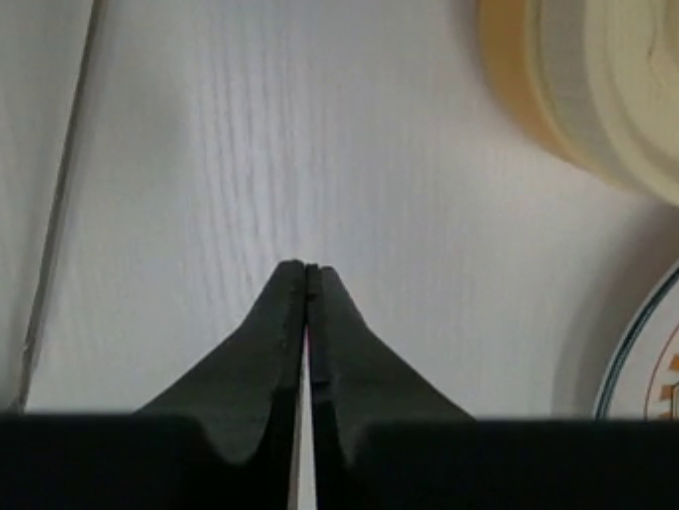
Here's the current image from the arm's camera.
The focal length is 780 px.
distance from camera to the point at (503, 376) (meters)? around 0.305 m
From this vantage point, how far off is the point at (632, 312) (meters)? around 0.312 m
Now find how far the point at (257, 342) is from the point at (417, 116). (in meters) around 0.171 m
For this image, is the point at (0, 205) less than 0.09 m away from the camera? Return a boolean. false
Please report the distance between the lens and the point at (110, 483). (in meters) around 0.032 m
